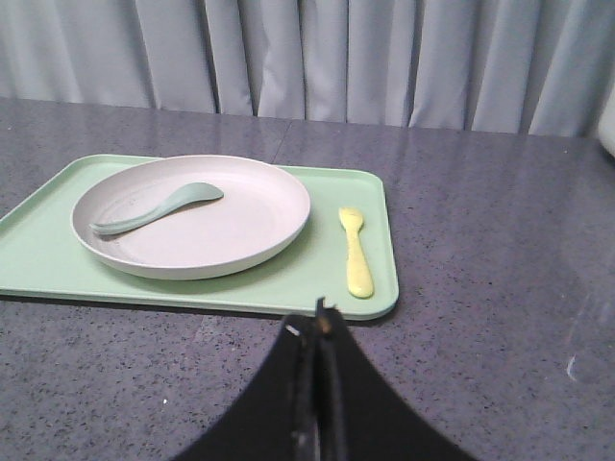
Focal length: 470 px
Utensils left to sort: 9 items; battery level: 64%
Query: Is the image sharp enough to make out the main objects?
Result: Yes, the main objects are clear and evenly lit.
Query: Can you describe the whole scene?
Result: A light-green tray sits on a dark speckled surface, with a pale round plate on its left part and a yellow utensil on its right. A grey-green utensil rests on the plate. Pale vertical panels stand behind the surface, and dark gripper tips reach in from the bottom.
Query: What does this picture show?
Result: It shows a light-green tray on a dark speckled surface, holding a pale plate and two utensils, with a dark gripper at the bottom edge.
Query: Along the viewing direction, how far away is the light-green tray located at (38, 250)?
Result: ~44.2 cm
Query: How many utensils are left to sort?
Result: There are 9 items left to sort.
